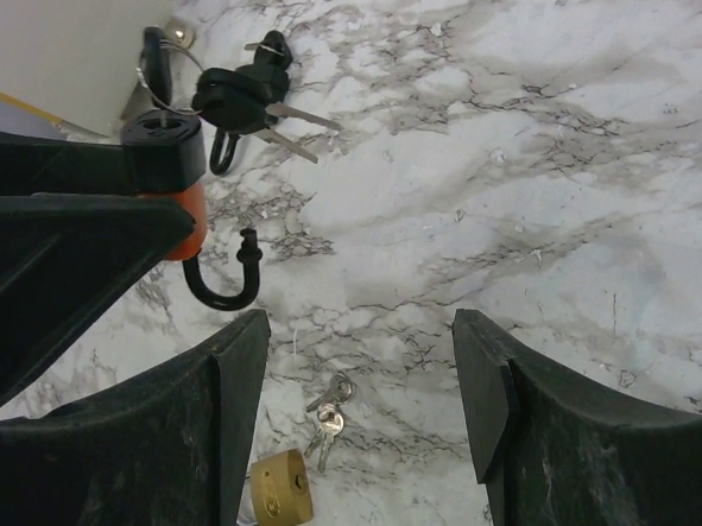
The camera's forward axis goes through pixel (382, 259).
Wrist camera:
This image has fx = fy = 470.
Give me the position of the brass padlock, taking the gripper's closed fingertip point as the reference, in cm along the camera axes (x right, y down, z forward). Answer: (-6.2, 14.2, 16.6)
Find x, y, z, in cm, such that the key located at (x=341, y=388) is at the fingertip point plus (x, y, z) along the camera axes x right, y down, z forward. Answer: (-2.2, 7.2, 17.9)
